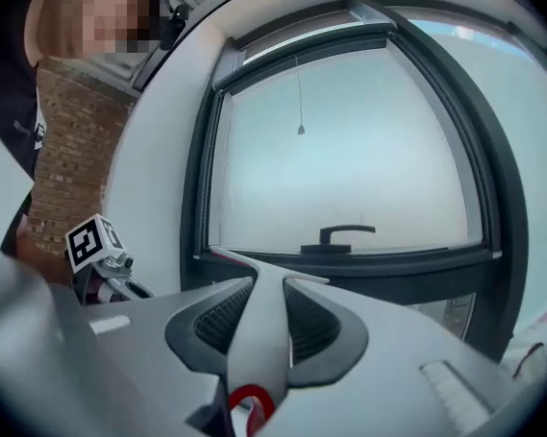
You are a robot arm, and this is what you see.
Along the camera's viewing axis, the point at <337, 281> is 27.9 centimeters out.
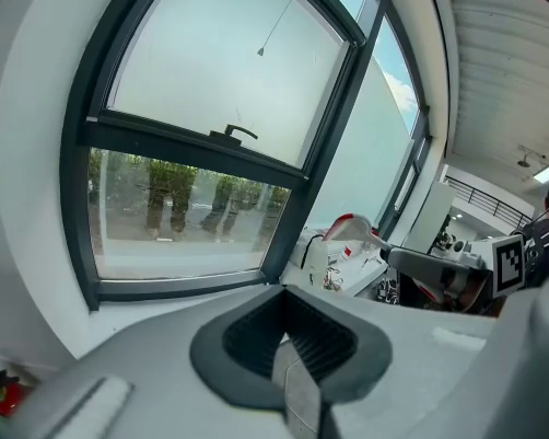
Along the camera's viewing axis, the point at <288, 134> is 68.4 centimeters out.
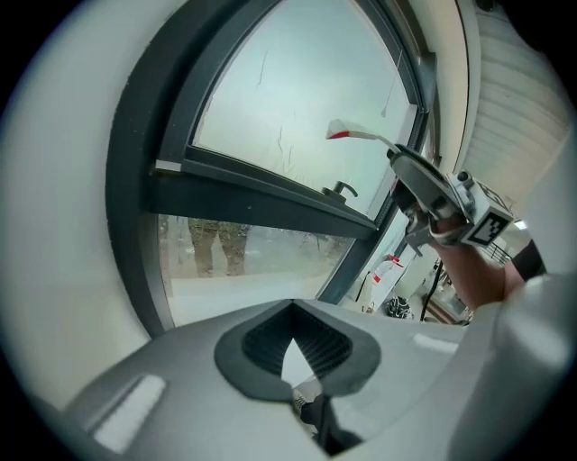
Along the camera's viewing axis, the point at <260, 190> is 22.7 centimeters out.
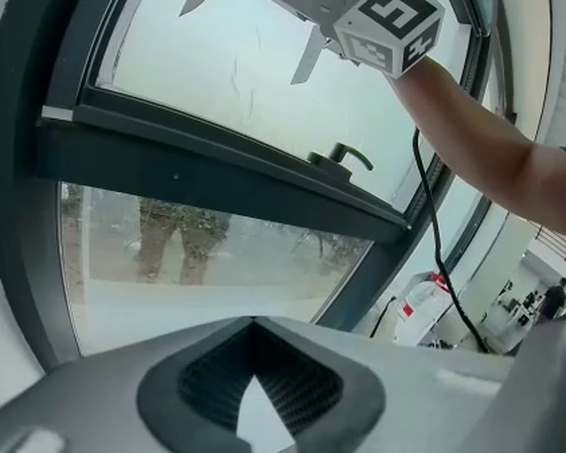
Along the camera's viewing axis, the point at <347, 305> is 79.7 centimeters out.
